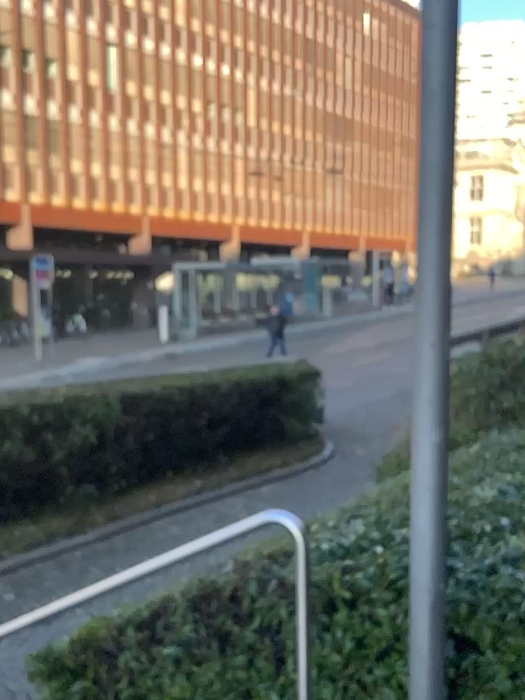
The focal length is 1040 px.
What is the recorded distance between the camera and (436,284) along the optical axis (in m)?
3.25

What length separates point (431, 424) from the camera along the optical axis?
10.9ft

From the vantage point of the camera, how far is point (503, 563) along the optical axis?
13.0 feet

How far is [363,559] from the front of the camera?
3.92 m

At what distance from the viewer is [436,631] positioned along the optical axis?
3.31 m

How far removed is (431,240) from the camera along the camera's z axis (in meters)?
3.25
